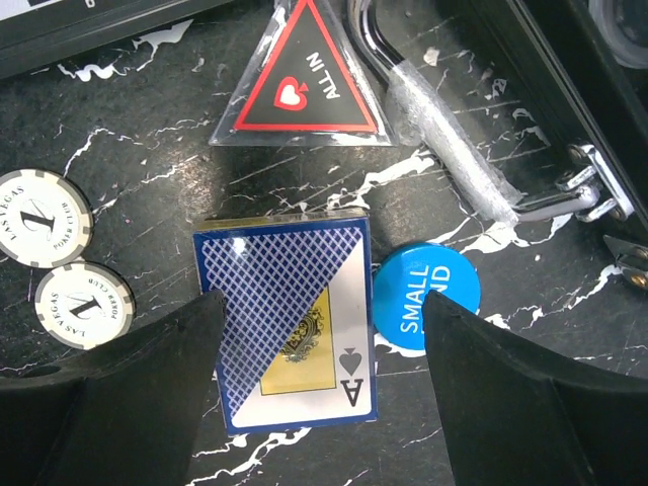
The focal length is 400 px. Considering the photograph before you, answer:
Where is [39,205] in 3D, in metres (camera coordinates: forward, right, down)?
(0.154, -0.112, -0.017)

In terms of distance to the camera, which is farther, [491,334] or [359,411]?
[359,411]

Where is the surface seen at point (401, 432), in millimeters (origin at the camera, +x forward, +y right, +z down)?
(201, 39, 94)

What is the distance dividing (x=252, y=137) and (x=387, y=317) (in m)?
0.094

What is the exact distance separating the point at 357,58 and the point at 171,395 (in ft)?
0.410

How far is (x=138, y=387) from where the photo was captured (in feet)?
0.268

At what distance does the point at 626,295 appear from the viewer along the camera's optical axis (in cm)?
18.7

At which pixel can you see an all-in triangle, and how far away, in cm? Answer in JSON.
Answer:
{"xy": [307, 81], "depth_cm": 14.3}

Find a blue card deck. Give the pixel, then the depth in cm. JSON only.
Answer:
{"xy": [294, 319], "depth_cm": 15.6}

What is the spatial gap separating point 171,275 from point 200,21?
10.0 centimetres

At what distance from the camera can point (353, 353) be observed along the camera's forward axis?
16.2 centimetres

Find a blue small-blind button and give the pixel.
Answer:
(425, 289)

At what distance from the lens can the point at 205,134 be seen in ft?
0.506

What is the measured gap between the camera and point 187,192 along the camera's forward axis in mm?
160

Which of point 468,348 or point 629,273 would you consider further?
point 629,273

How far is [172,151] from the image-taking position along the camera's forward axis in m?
0.155

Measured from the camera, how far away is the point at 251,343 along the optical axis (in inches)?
6.20

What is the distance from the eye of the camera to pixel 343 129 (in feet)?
0.486

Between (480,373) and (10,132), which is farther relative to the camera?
(10,132)
